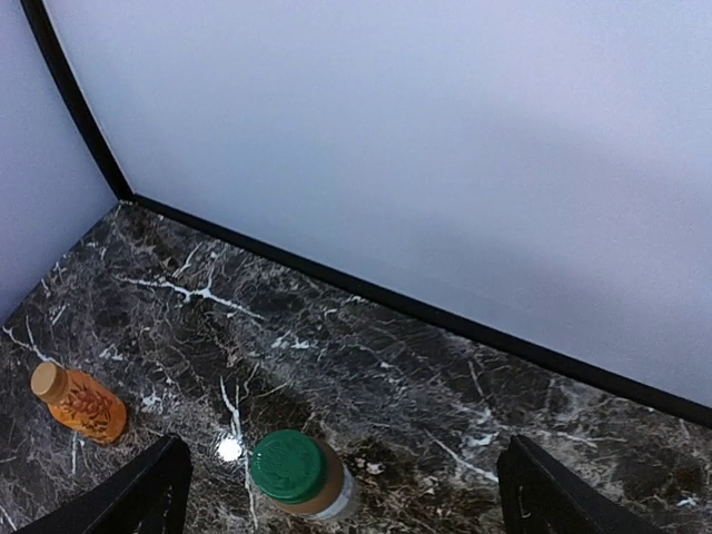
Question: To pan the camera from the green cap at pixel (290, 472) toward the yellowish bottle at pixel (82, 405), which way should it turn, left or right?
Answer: Left.

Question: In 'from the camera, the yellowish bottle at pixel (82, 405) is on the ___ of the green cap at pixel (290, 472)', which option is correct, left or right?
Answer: Left.

